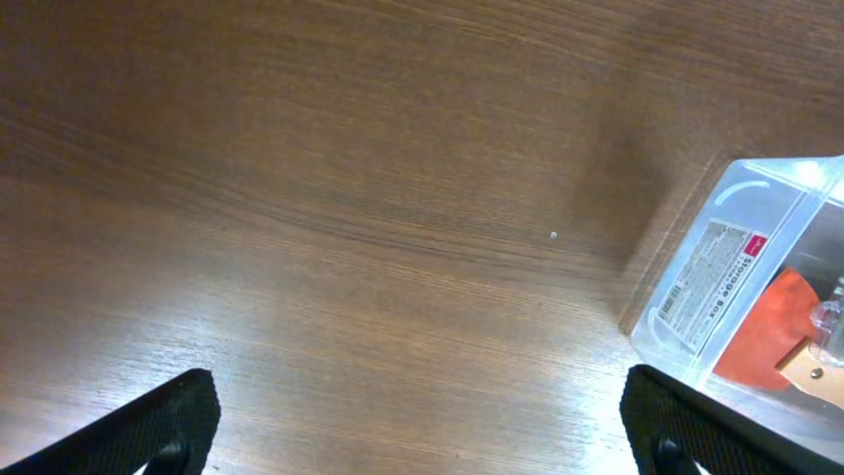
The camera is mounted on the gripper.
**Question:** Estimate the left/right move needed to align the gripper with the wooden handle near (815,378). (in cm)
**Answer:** right 30.4 centimeters

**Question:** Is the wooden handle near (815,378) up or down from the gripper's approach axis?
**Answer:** down

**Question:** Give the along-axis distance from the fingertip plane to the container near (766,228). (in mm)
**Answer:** 149 millimeters

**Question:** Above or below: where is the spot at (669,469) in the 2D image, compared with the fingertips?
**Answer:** below

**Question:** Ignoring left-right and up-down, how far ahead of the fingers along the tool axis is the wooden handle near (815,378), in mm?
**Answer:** 178 millimeters

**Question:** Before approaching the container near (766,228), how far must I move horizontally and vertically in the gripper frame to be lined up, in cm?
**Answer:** right 19.6 centimeters and down 2.9 centimeters

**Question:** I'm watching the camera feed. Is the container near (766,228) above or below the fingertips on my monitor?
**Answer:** above

